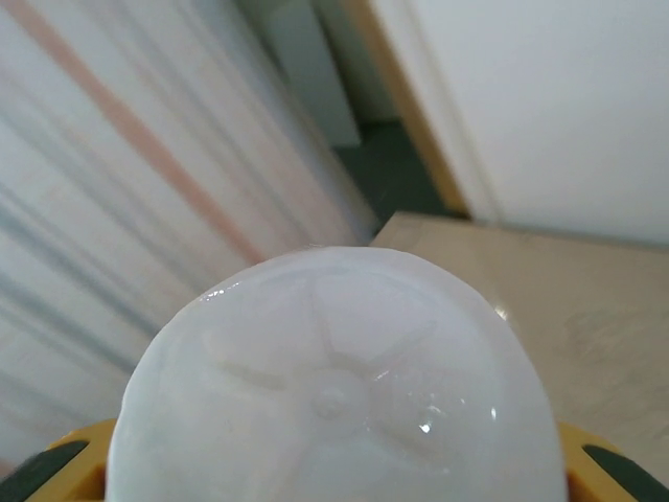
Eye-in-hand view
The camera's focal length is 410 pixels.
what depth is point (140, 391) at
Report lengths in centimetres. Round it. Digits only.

7

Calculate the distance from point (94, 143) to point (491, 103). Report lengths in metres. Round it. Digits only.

0.60

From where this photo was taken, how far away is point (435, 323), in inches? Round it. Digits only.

3

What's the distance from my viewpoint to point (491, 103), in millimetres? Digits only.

592

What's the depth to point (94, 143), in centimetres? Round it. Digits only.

64

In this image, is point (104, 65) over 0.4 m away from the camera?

yes

